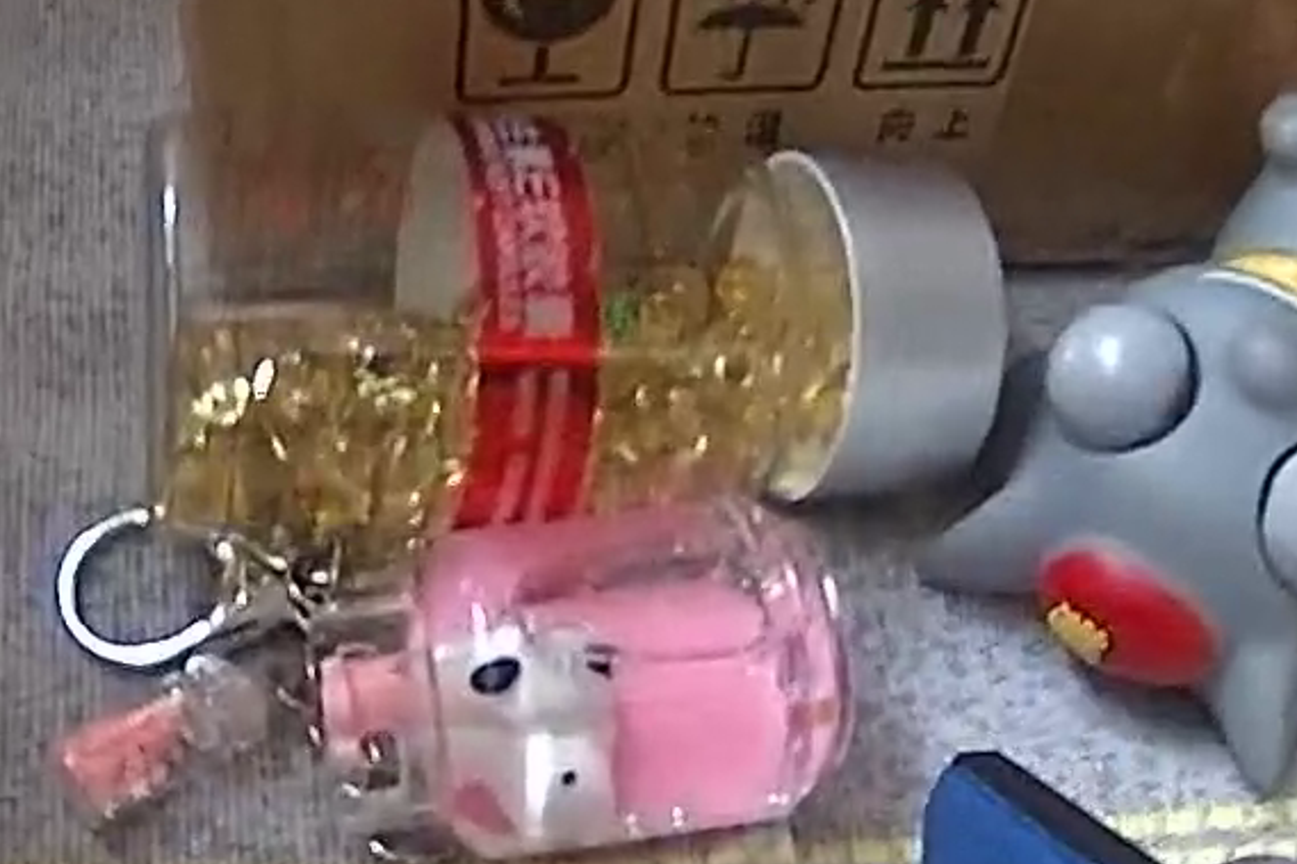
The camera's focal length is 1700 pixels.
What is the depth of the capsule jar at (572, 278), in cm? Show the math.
Real size ≈ 4.1 cm
Opposite edges: (566, 119), (581, 511)
Apparent size = √((581 − 566)² + (511 − 119)²) = 392 px
Depth = focal length × real size ÷ apparent size = 1700 × 4.1 ÷ 392 = 17.8 cm
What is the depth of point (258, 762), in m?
0.178
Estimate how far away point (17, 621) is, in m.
0.186
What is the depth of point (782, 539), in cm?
16.2
